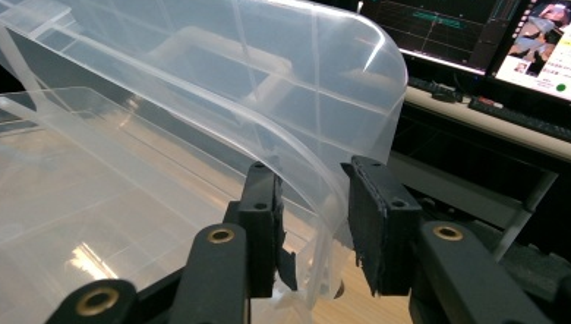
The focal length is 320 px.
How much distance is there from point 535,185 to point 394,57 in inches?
64.26

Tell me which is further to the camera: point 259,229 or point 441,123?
point 441,123

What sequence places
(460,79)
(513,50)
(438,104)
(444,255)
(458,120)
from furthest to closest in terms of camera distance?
(460,79)
(513,50)
(438,104)
(458,120)
(444,255)

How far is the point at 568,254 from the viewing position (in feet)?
5.715

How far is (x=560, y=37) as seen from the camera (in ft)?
3.759

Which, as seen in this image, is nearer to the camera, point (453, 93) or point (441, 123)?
point (441, 123)

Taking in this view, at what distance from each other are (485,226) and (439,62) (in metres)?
1.090

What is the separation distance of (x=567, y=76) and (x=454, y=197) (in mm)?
650

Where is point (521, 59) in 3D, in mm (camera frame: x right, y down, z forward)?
(923, -400, 1224)

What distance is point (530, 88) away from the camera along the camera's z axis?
1.244 m

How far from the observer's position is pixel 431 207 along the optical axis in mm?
1922

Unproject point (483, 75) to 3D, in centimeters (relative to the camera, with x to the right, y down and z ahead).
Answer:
(81.8, -35.7, 129.6)

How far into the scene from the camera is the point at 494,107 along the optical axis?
1.250 m

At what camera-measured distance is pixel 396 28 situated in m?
1.388

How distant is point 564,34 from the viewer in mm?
1137

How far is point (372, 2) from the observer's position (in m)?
1.390

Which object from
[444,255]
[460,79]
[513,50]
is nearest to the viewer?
[444,255]

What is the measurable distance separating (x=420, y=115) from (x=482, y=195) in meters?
0.700

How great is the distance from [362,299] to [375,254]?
346mm

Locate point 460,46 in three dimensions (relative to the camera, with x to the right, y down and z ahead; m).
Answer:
(0.723, -0.478, 1.298)

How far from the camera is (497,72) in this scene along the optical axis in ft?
4.183

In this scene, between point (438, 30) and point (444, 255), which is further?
point (438, 30)

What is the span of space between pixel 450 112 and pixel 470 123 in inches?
4.02
